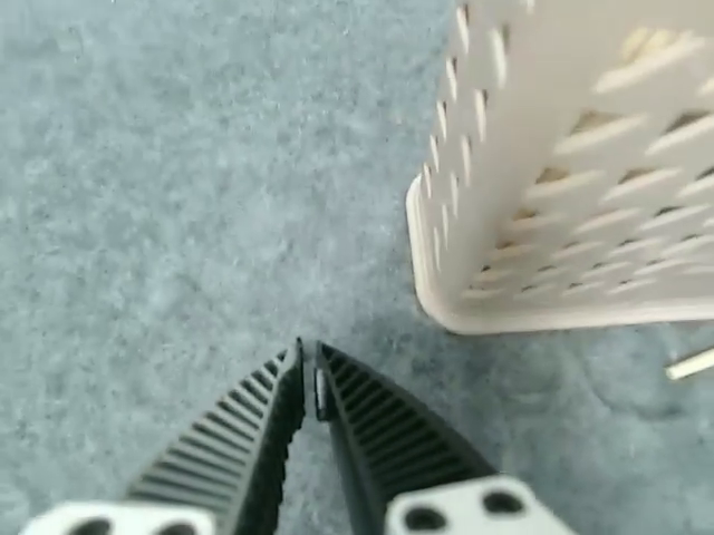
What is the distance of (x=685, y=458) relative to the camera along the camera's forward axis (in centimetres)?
15.1

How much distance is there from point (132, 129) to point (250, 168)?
2.03 inches

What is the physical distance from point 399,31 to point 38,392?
7.50 inches

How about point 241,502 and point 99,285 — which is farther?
point 99,285

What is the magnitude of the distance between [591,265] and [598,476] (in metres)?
0.067

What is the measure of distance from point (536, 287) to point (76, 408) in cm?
14.7

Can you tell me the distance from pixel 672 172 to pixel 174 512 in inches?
3.88

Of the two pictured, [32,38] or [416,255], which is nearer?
[416,255]

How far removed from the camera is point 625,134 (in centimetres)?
8.0

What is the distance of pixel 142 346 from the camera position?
169 millimetres

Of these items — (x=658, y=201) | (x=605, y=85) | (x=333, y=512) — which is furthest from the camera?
(x=333, y=512)

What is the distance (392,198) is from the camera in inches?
7.27

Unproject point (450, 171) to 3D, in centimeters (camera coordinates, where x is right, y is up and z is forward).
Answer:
(2.4, 2.5, 12.7)

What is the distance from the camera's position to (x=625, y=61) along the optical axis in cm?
6.7

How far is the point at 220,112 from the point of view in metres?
0.201

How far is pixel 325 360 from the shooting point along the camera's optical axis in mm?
122

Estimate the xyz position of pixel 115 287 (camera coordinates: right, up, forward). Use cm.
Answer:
(-8.3, -0.5, 17.7)

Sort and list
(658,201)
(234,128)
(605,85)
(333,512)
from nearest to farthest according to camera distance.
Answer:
(605,85) → (658,201) → (333,512) → (234,128)

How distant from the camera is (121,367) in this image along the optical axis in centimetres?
16.7

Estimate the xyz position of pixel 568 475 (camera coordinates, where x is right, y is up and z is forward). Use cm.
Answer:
(6.4, -6.1, 15.1)

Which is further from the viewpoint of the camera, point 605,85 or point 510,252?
point 510,252

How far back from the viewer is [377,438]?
0.091 meters

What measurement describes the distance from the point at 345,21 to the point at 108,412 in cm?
17.6
